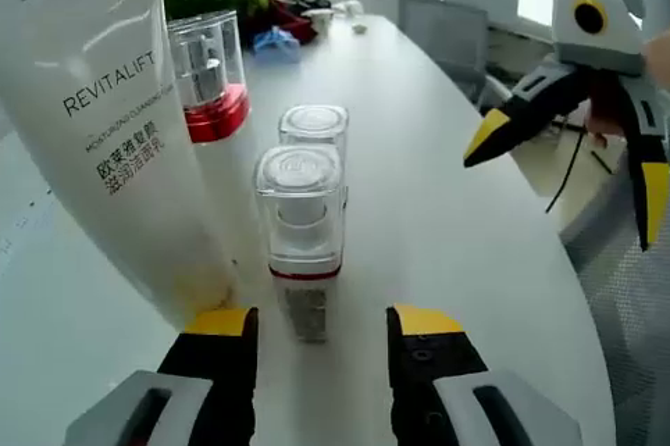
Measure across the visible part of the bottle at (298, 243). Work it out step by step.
Actual size ≈ 2.7 cm
Endpoints: (266, 243), (342, 243)
Size in pixels = 342 - 266 = 76 px
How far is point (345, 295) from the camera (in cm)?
18.6
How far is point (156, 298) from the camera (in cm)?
8.4
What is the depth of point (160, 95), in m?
0.071
